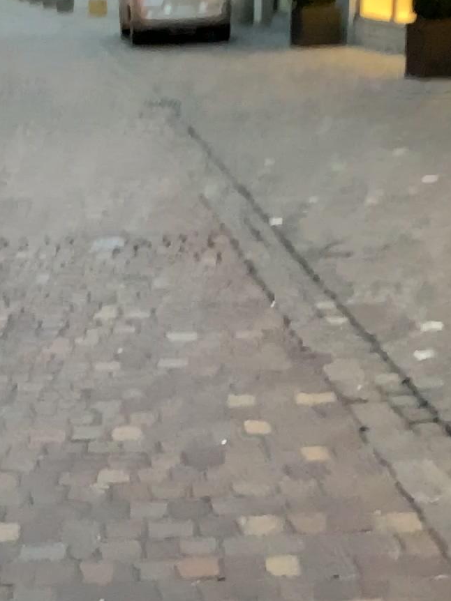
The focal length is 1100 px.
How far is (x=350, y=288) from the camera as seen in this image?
4.84m

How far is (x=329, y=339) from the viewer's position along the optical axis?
4.14 meters

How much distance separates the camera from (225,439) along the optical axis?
10.6 ft

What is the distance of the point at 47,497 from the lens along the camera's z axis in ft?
9.27

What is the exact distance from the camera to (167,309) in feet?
14.9

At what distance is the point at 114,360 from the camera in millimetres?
3895

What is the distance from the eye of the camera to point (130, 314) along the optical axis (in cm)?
446

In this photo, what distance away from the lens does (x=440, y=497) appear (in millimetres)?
2886

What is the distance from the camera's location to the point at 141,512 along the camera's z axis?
2.75m
